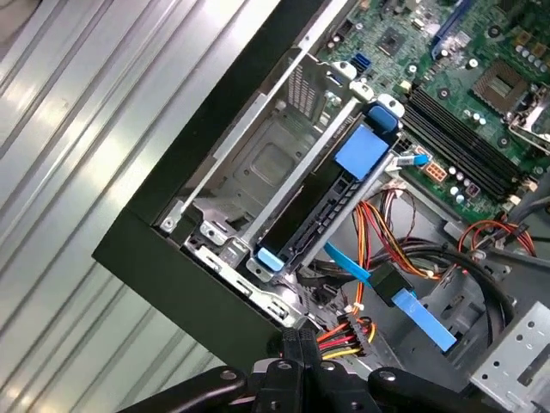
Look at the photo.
Checking: how far is the disk at column 322, row 202 from the metal cage at column 259, row 164 in inches?
Answer: The distance separating the disk at column 322, row 202 and the metal cage at column 259, row 164 is roughly 6.4 inches.
How far apart, point to point, are the point at column 466, row 153 and the point at column 495, row 81 in inches?
Answer: The direct distance between the point at column 466, row 153 and the point at column 495, row 81 works out to 3.0 inches.
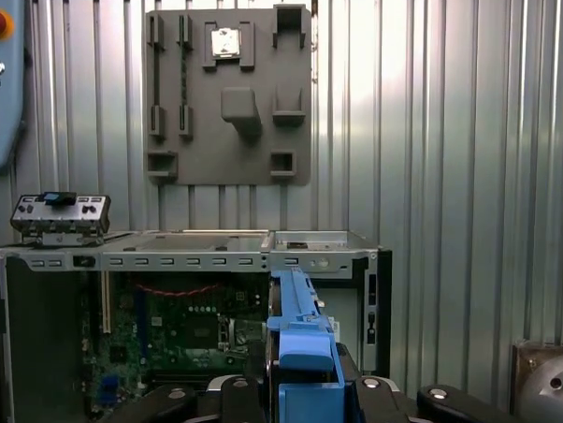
Checking: how far is the point at column 176, row 14 from the grey plate at column 228, row 98 in inches?
Answer: The distance separating the point at column 176, row 14 and the grey plate at column 228, row 98 is roughly 8.3 inches.
How far apart, point to point, are the disk at column 298, row 338 and the board at column 182, row 332 in inches?
Answer: The direct distance between the disk at column 298, row 338 and the board at column 182, row 332 works out to 15.0 inches.
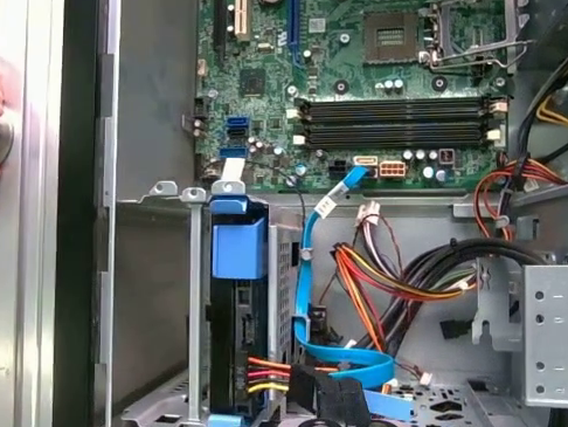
Checking: how far is the motherboard at column 366, row 52 from the point at column 537, row 426 in inches?
Answer: The distance separating the motherboard at column 366, row 52 and the point at column 537, row 426 is roughly 11.1 inches.
How far apart, point to point, are the point at column 382, row 401 and the ribbed metal table at column 14, row 343 in inches?
Answer: The direct distance between the point at column 382, row 401 and the ribbed metal table at column 14, row 343 works out to 15.3 inches.
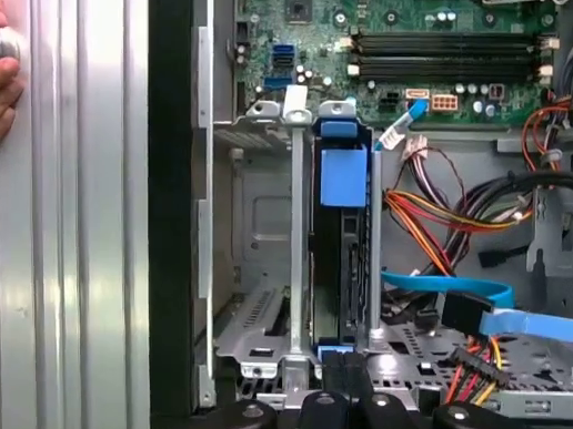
Checking: how far is the point at column 77, row 223 from the disk at column 344, row 249 in inches?
Answer: The distance separating the point at column 77, row 223 and the disk at column 344, row 249 is roughly 10.6 inches.
How far apart, point to point, are the point at column 161, row 90 and the point at column 6, row 286 in inches?
Answer: The direct distance between the point at column 161, row 90 and the point at column 6, row 286 works out to 11.7 inches.
